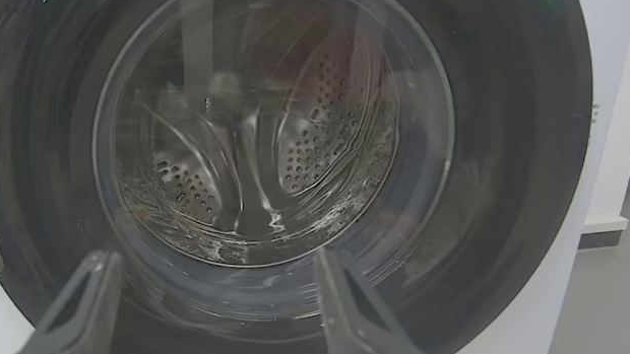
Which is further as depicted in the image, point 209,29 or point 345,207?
point 345,207

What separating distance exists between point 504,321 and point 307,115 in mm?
302

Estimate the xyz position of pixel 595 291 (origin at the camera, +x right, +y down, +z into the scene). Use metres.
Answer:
(0.600, 0.252, 1.160)

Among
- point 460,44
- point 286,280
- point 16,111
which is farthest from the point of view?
point 286,280

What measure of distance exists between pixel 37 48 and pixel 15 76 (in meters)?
0.025

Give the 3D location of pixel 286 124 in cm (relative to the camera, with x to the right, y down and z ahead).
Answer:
(-2.9, -4.8, 47.2)

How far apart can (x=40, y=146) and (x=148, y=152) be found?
98mm

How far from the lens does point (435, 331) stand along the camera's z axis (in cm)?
47.5

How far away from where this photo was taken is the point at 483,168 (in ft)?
1.471

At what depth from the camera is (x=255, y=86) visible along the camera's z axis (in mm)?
445

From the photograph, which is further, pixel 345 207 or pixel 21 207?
pixel 345 207

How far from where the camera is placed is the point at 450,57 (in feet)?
1.377

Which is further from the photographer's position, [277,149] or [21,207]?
[277,149]

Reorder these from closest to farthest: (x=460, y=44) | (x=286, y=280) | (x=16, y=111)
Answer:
(x=16, y=111) → (x=460, y=44) → (x=286, y=280)

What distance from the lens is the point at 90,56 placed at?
0.358 m

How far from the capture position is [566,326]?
103.1cm

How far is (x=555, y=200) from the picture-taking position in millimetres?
454

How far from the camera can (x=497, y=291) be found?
0.473 metres

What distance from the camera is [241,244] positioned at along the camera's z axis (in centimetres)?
50.0

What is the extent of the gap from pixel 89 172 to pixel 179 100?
0.323 ft

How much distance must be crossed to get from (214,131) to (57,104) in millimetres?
141

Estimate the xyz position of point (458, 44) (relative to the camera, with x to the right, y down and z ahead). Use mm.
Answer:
(105, -99, 412)

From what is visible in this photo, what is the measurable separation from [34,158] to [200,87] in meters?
0.150
